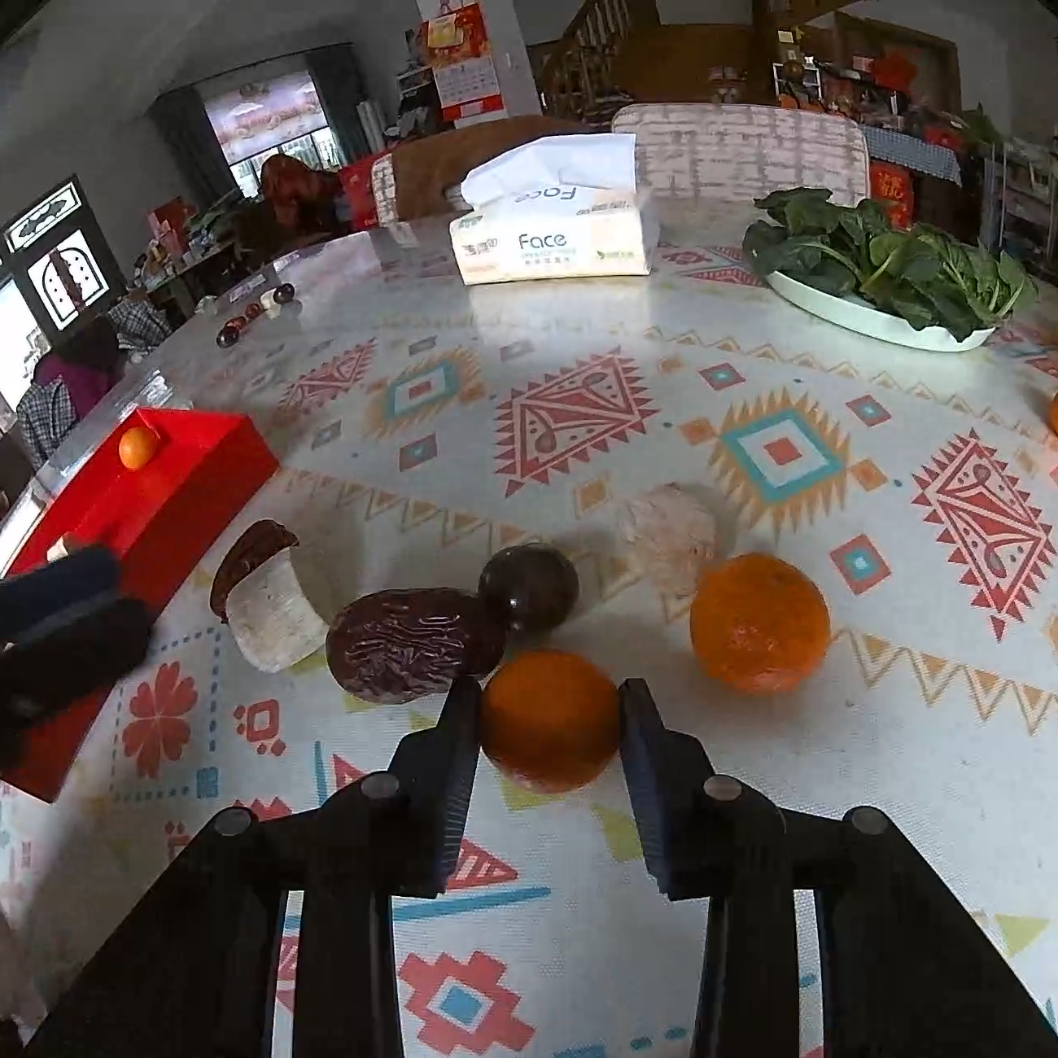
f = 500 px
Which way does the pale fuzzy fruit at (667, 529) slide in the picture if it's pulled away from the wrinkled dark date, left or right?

right

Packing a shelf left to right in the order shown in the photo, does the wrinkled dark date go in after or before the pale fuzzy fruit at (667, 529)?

before

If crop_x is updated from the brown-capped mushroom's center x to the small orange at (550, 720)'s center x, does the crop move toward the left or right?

right

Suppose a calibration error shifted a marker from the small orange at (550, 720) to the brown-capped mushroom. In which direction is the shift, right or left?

left

